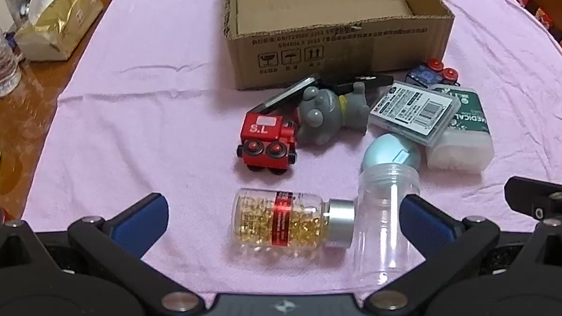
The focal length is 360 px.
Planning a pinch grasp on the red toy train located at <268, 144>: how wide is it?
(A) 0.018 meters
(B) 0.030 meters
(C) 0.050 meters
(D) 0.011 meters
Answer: (C) 0.050 meters
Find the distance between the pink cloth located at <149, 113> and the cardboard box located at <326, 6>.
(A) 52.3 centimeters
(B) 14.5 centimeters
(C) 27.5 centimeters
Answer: (C) 27.5 centimeters
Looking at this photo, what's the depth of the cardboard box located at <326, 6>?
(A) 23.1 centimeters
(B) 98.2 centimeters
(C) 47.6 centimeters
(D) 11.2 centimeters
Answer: (C) 47.6 centimeters
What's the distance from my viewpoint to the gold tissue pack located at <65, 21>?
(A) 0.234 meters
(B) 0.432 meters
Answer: (B) 0.432 meters
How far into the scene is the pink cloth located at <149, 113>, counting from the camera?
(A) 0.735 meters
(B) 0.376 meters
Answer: (B) 0.376 meters
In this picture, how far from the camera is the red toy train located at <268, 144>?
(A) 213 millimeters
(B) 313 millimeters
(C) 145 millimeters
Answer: (B) 313 millimeters
